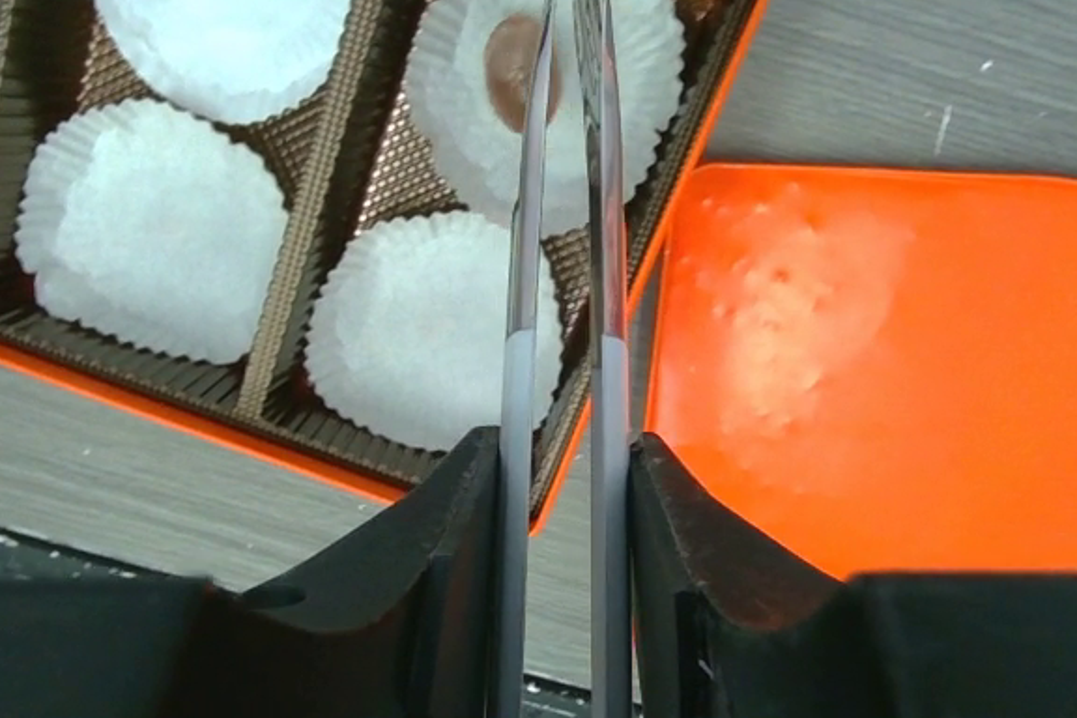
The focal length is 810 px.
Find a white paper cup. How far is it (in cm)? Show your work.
Pixel: (148, 230)
Endpoints: (116, 338), (183, 112)
Apparent size = √((183 - 116)² + (338 - 112)²) = 236 px
Actual size ≈ 8.4 cm
Distance = focal length · actual size / apparent size = 810 · 8.4 / 236 = 28.8 cm
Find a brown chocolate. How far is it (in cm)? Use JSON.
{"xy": [513, 42], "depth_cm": 26.8}
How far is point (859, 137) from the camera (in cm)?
28.3
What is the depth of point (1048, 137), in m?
0.281
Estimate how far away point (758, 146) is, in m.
0.285
